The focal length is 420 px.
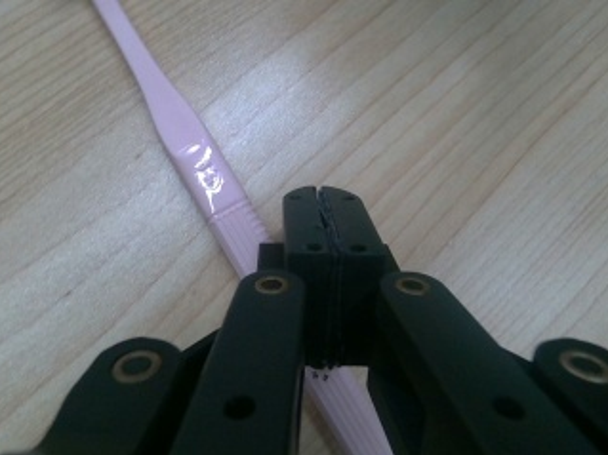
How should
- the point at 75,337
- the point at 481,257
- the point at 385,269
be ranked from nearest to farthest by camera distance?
the point at 385,269, the point at 75,337, the point at 481,257

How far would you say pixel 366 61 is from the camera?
12.6 centimetres

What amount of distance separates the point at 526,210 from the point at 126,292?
121 mm

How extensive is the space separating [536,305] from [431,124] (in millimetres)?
64

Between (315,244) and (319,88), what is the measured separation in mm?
60

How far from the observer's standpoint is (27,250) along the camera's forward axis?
0.104 meters

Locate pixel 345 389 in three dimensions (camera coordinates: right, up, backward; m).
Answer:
(0.010, -0.039, -0.100)

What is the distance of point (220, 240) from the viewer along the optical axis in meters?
0.113

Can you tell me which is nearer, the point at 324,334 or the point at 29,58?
the point at 324,334

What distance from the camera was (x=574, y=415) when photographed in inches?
2.11

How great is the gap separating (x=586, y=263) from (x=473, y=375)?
0.338 feet

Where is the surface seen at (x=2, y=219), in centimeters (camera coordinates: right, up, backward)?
(-7.8, 0.2, -10.3)

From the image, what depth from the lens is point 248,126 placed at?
11.7cm

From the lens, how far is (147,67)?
0.372 ft

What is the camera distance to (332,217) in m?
0.092

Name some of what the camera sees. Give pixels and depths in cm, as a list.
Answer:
- toothbrush (191,158): 11.3 cm

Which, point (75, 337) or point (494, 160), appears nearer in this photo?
point (75, 337)

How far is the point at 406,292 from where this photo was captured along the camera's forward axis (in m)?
0.075
